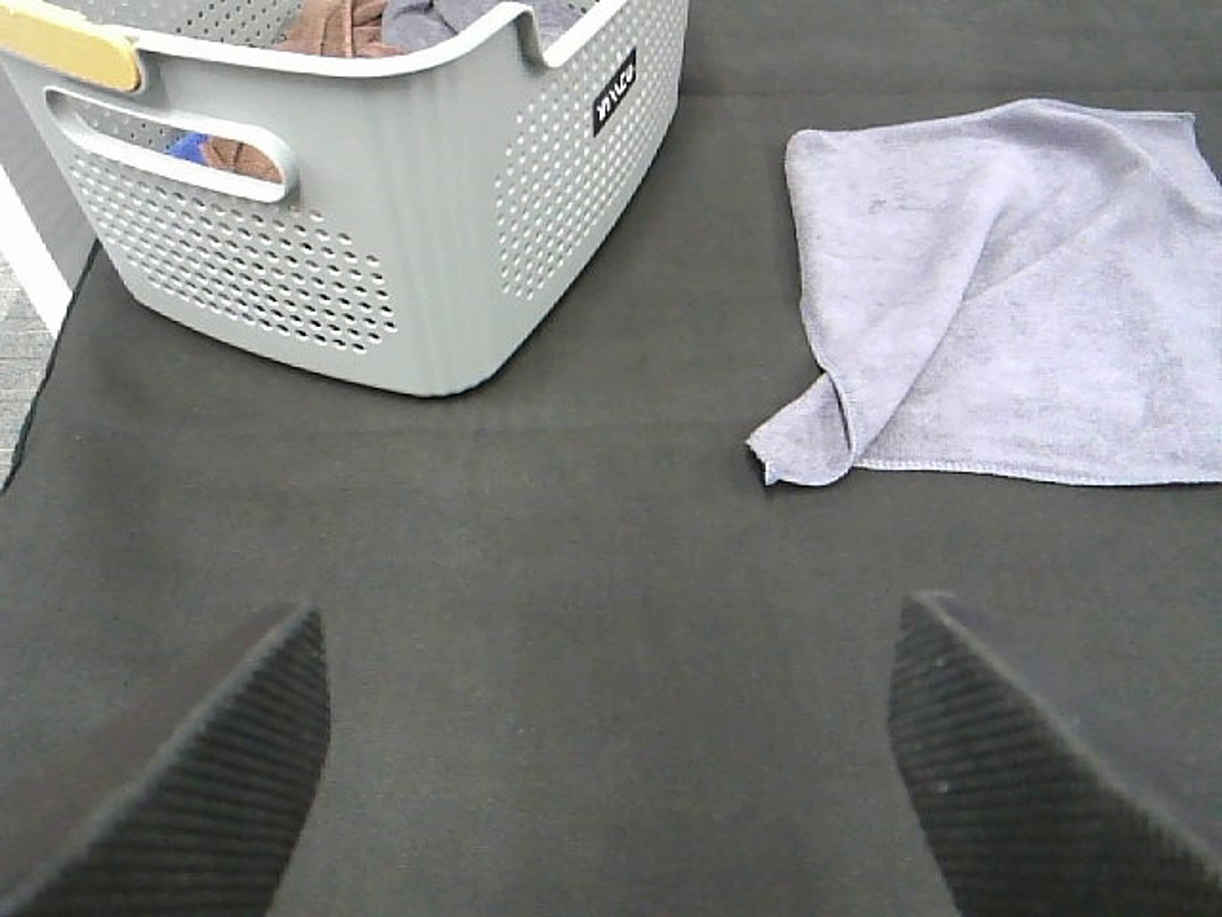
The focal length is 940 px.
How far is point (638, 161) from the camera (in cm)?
58.3
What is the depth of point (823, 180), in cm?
61.6
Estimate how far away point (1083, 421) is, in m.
0.48
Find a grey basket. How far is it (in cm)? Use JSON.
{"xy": [411, 230], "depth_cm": 39.6}
